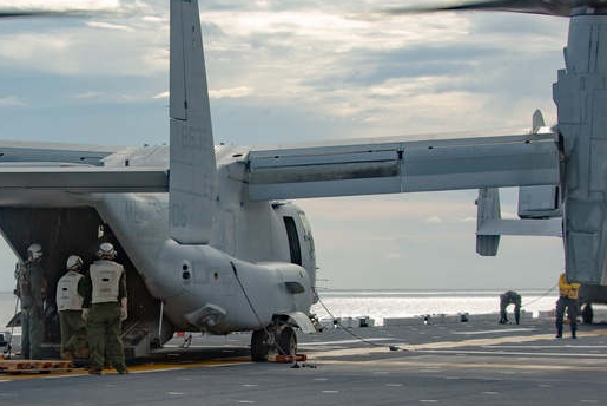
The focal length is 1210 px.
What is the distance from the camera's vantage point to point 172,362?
23890 millimetres

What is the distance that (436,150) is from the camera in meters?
22.9

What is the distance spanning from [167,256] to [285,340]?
3.88 metres

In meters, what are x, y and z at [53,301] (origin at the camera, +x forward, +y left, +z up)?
(22.58, 4.71, -1.85)

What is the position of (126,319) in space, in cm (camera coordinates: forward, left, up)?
(2329, 343, -225)

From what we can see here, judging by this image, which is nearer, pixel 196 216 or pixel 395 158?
pixel 196 216

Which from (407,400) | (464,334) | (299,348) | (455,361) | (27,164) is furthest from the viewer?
(464,334)

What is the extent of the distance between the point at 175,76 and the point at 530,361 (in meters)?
10.2

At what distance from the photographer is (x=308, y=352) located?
2832 cm

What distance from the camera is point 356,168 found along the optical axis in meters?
23.7

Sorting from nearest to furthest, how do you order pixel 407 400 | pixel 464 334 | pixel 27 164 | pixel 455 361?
1. pixel 407 400
2. pixel 27 164
3. pixel 455 361
4. pixel 464 334

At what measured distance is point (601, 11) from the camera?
22191 mm

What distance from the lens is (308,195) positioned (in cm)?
2437

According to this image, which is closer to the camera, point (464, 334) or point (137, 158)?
point (137, 158)

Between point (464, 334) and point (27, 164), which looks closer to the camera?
point (27, 164)

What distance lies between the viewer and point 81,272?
22.0 m

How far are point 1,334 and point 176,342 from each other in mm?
5597

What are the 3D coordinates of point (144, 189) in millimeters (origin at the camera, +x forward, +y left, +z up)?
(18962, 2506, 213)

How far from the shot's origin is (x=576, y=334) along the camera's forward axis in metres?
38.5

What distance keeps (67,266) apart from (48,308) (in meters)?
1.19

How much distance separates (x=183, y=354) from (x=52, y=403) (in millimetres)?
10988

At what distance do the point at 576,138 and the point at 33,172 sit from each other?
9.98 meters

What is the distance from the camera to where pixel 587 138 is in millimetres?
22258
